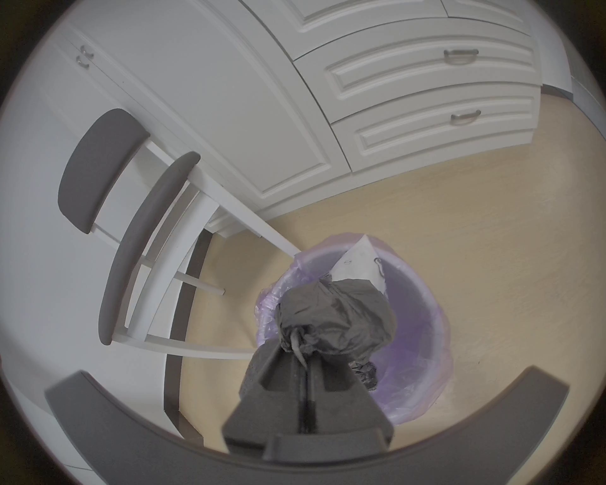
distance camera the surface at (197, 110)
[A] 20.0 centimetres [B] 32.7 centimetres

[B]

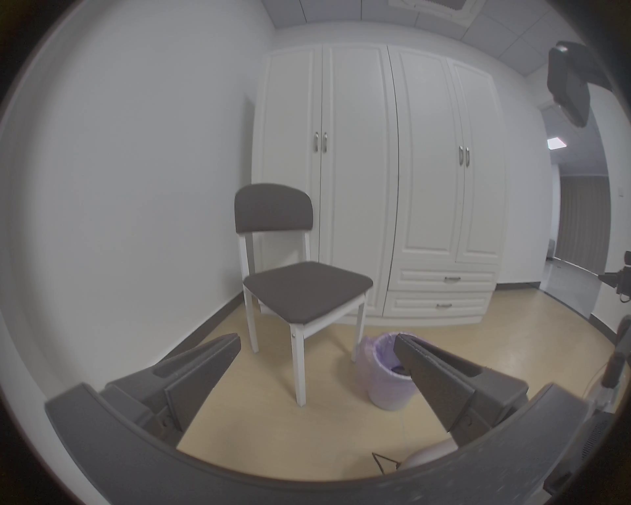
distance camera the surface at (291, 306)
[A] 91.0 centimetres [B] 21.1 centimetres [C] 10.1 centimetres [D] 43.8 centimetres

[D]

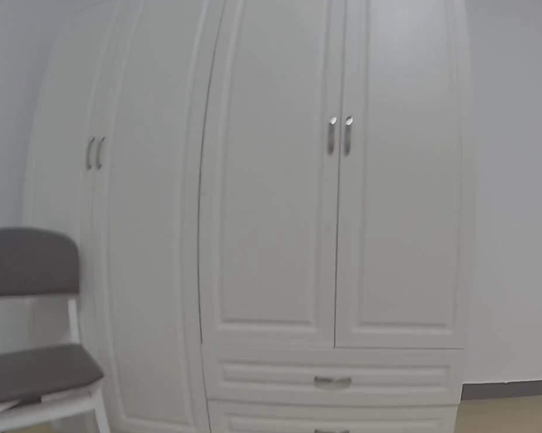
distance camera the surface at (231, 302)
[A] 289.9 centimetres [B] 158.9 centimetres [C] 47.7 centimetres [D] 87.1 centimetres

[D]

